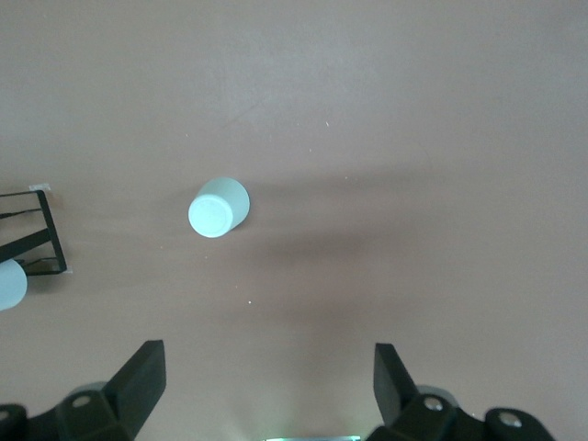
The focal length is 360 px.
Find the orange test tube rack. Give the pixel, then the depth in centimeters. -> The camera can't see the orange test tube rack from here.
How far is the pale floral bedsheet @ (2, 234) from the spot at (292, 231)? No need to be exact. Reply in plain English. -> I can't find the pale floral bedsheet in this picture.
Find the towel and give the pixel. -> I can't tell, because I don't see any towel.
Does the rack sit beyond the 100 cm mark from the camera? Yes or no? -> no
